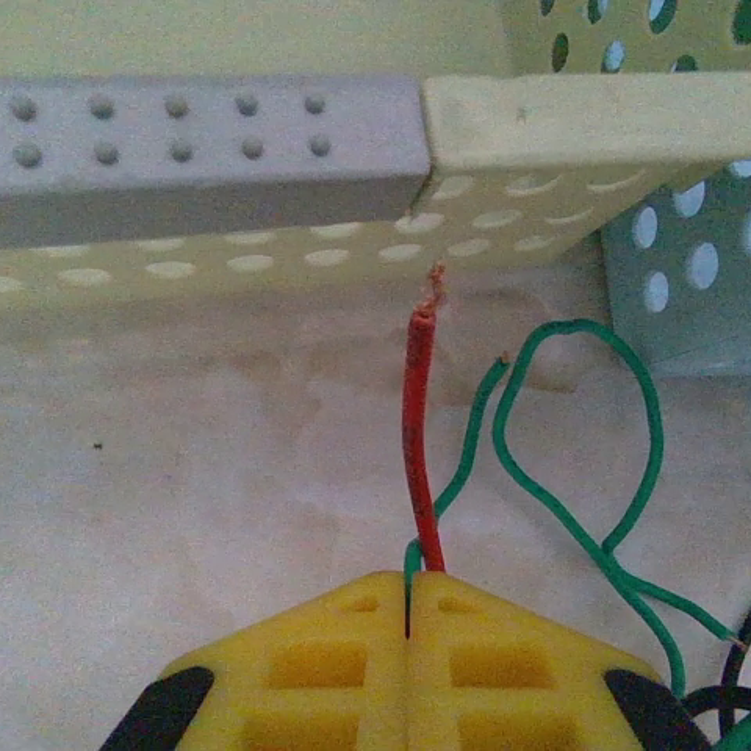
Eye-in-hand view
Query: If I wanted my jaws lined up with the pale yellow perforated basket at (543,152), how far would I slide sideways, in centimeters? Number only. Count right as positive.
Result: 1.4
